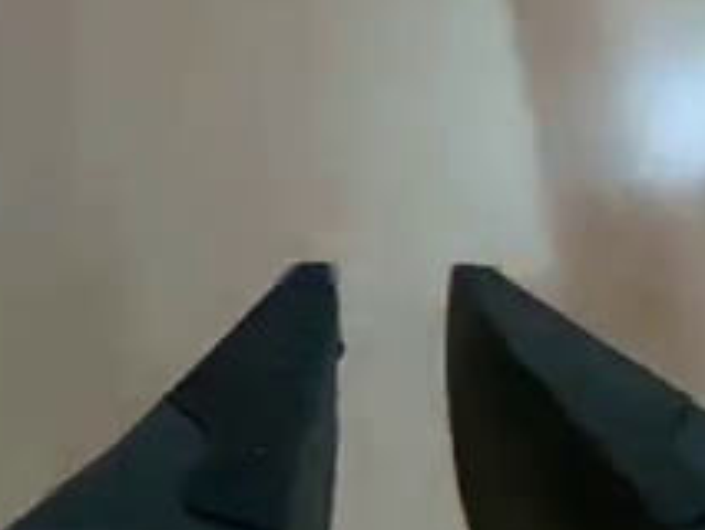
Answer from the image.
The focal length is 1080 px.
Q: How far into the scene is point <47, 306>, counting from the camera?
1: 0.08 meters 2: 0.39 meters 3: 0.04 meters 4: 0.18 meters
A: 4: 0.18 meters
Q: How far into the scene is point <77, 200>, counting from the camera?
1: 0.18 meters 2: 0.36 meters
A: 1: 0.18 meters
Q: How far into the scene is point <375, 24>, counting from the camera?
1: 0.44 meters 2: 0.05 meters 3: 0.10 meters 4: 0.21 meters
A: 4: 0.21 meters
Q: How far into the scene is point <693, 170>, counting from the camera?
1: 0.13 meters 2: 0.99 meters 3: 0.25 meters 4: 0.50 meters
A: 3: 0.25 meters
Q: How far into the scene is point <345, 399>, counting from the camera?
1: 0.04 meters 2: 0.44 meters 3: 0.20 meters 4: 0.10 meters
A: 3: 0.20 meters
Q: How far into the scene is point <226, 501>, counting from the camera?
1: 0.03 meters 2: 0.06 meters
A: 2: 0.06 meters
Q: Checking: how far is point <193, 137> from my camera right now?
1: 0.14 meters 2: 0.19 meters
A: 2: 0.19 meters
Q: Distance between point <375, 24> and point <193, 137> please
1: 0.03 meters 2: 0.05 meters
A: 2: 0.05 meters
